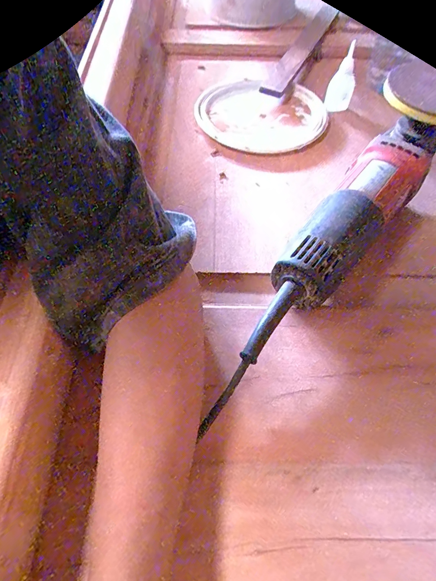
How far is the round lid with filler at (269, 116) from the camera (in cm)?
47.6
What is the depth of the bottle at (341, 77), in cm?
45.4
